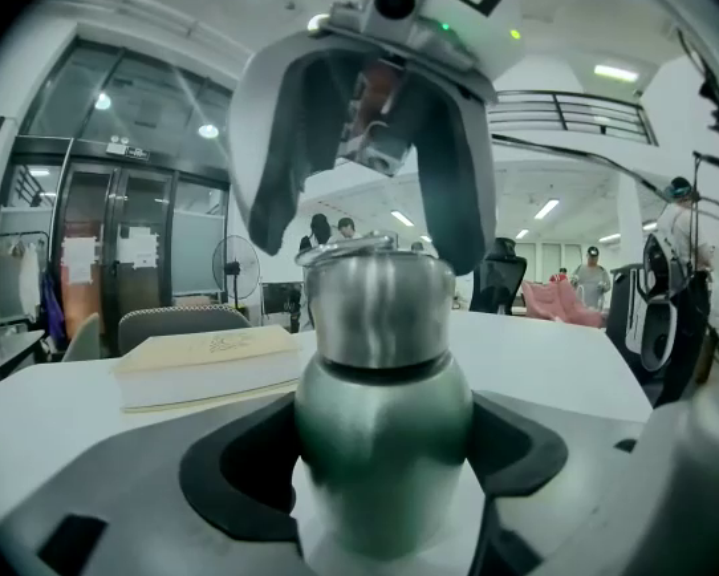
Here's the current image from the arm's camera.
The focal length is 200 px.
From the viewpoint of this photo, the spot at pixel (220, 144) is 2.69 metres away.
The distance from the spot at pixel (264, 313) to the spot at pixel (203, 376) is 2.88 metres.
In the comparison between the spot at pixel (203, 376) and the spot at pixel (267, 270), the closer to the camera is the spot at pixel (203, 376).
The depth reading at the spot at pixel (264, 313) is 2.77 metres.
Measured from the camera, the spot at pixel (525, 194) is 2.61 metres away.
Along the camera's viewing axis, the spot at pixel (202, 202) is 2.59 metres out.
